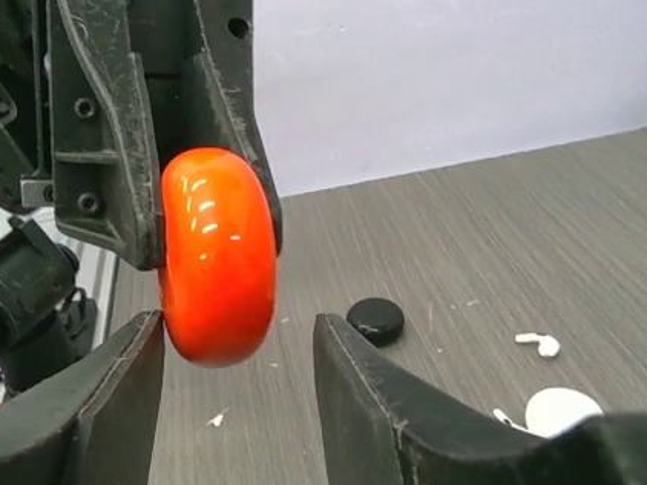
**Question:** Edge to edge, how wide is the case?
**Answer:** I'd estimate 2.3 cm.

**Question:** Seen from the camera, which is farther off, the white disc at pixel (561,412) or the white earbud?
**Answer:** The white earbud is the farther one.

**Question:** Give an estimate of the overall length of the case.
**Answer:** About 4.6 cm, I think.

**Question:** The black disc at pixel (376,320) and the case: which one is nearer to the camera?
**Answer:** Pretty sure it's the case.

